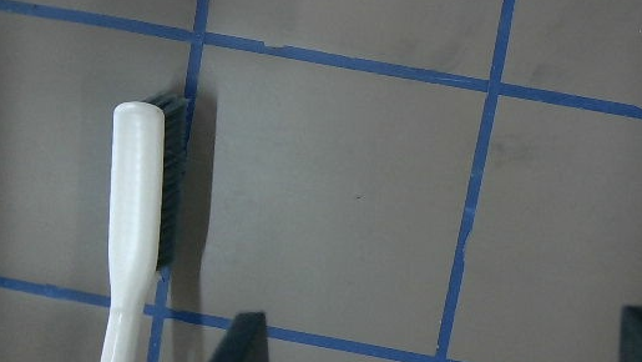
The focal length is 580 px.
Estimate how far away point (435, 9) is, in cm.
46.2
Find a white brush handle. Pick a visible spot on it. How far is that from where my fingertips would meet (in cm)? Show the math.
Where the fingertips would meet: pixel (441, 325), depth ≈ 16.0 cm
White brush handle: pixel (138, 121), depth ≈ 42.1 cm
Ahead = object depth - fingertip depth = 42.1 - 16.0 = 26.1 cm
Right of the fingertips ≈ -20.3 cm
Down from the fingertips ≈ -5.0 cm
Distance = sqrt(ahead^2 + right^2 + down^2) = sqrt(26.1^2 + (-20.3)^2 + (-5.0)^2) = 33.4 cm
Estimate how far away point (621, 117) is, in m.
0.47
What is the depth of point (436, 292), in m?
0.48
